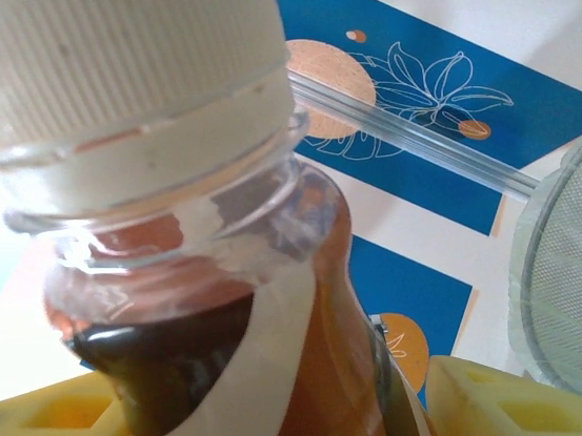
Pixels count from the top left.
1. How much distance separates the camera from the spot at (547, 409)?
6.9cm
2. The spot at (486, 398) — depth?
6.9cm
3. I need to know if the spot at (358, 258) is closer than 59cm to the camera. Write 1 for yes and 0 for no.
0
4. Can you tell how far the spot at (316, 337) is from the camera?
6.0cm
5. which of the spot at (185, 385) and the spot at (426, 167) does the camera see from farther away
The spot at (426, 167)
